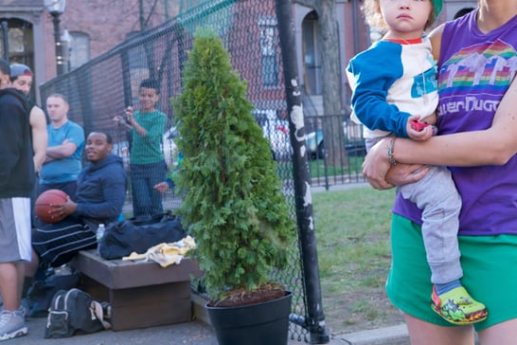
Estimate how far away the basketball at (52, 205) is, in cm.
716.8
